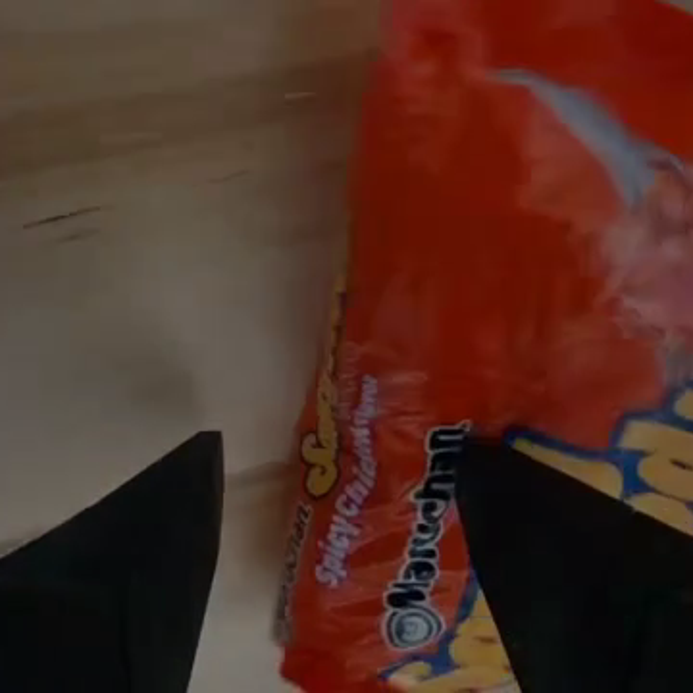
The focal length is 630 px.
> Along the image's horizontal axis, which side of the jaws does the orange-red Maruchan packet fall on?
right
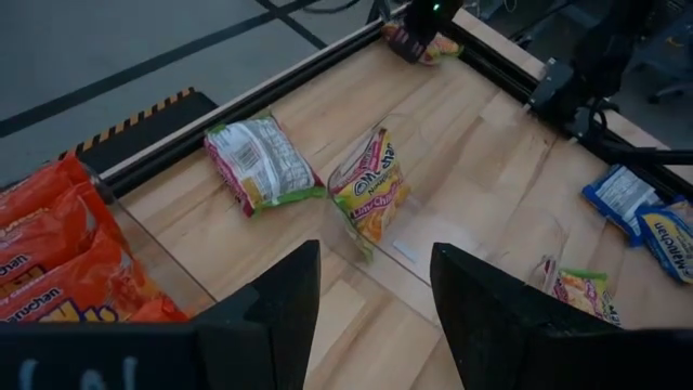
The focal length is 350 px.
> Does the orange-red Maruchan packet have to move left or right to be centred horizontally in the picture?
right
